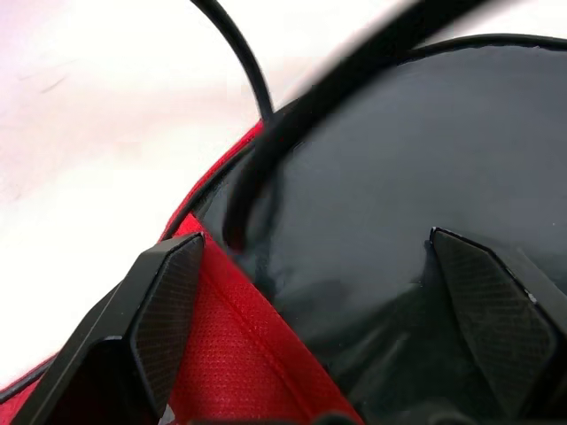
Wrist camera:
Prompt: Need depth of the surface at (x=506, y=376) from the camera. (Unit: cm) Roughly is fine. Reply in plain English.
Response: In camera coordinates, the surface at (x=506, y=376) has a depth of 7 cm.

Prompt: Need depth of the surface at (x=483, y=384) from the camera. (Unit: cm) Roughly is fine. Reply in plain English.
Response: Measured from the camera, the surface at (x=483, y=384) is 8 cm away.

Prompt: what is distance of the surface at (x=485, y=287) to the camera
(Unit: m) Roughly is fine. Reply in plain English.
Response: In this image, the depth of the surface at (x=485, y=287) is roughly 0.07 m.

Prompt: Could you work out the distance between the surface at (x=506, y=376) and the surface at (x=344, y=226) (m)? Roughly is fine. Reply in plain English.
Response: Taking depth into account, the surface at (x=506, y=376) and the surface at (x=344, y=226) are 0.05 m apart.

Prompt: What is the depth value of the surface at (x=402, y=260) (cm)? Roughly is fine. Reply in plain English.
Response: The surface at (x=402, y=260) lies at roughly 10 cm from the camera.

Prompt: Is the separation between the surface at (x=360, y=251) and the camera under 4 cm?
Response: no

